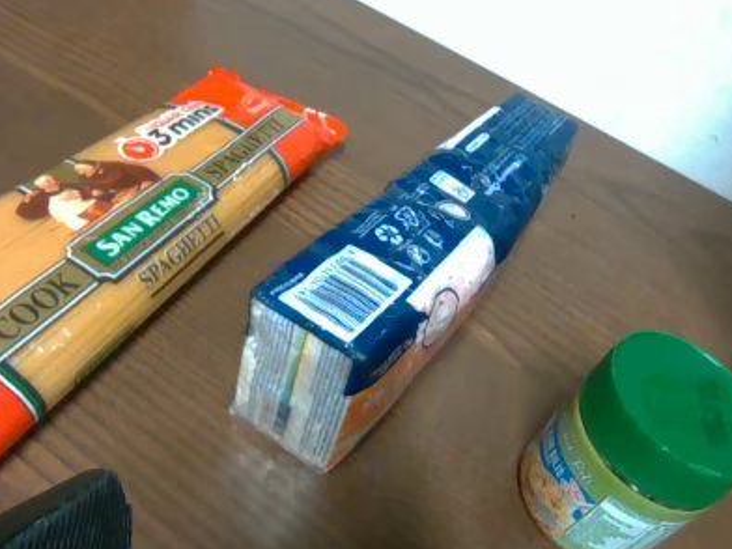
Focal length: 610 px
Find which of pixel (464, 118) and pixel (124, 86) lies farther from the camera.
pixel (464, 118)

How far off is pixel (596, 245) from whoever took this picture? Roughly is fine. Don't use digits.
forty-three centimetres

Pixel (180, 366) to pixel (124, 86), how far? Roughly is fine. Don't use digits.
twenty-three centimetres

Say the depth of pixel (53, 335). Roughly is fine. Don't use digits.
twenty-three centimetres

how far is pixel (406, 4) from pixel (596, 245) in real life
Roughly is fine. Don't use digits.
thirty-three centimetres

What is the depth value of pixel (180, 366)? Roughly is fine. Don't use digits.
twenty-seven centimetres

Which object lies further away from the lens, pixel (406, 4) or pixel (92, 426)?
pixel (406, 4)

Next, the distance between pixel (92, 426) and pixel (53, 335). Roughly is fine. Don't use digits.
four centimetres

